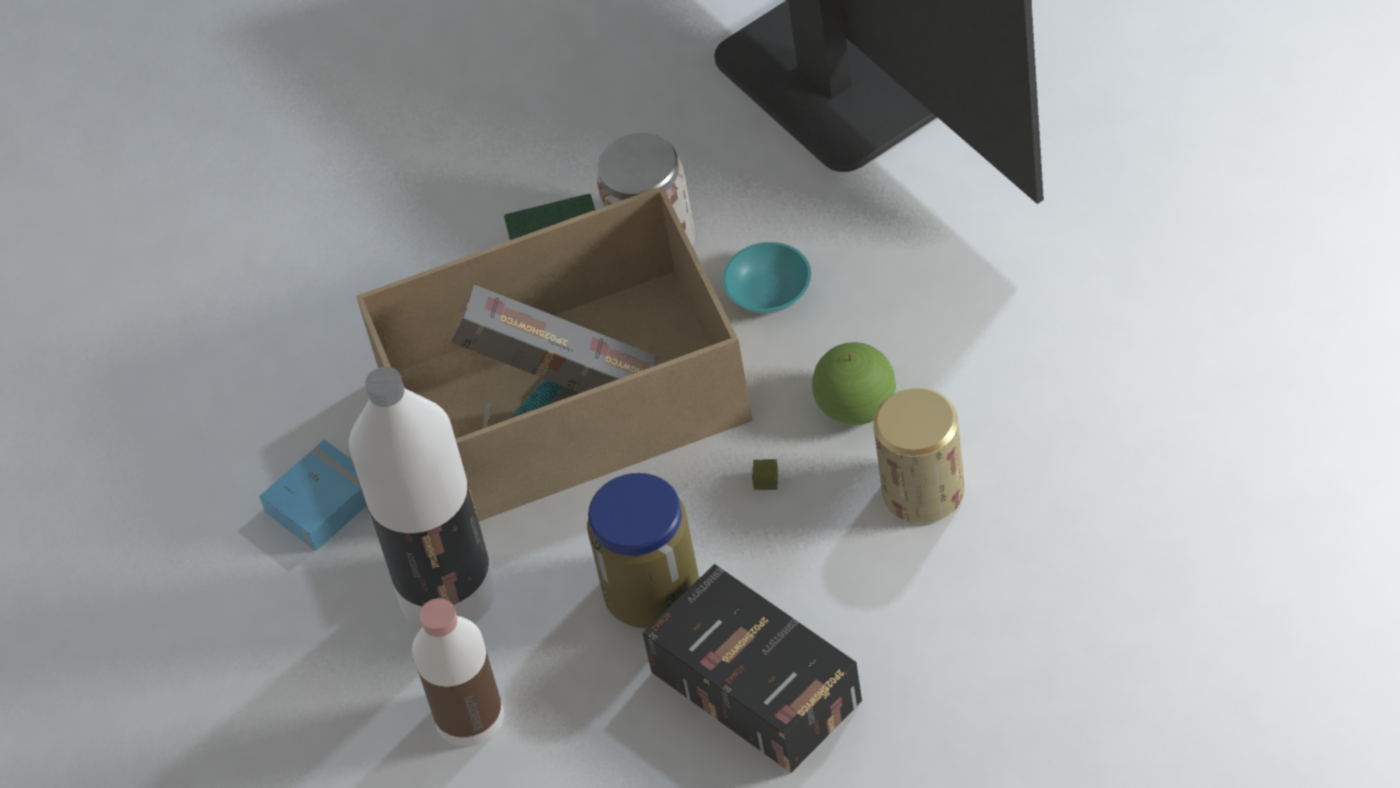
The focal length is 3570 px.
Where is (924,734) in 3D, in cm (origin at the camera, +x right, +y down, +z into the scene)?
(19.1, 29.0, 304.6)

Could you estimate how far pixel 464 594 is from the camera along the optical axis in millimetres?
3132

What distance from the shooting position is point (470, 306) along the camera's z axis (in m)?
3.221

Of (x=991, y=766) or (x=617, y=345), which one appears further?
(x=617, y=345)

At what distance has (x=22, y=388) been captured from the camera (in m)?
3.394

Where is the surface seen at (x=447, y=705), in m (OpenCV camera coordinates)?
(-0.215, 0.265, 3.041)

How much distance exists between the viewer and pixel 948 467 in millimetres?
3123

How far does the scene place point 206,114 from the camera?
11.753 ft

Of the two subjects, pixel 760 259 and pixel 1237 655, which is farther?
pixel 760 259

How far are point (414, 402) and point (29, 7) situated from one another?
0.953 metres

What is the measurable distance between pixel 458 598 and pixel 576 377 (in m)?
0.245

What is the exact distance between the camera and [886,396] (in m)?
3.215

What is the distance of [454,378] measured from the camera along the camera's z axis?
3.336 metres

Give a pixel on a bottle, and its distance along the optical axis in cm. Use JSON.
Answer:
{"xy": [456, 676], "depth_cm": 300.6}

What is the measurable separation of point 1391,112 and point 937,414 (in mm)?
610

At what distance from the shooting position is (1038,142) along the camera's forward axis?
10.580 ft

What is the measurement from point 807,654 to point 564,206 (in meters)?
0.594
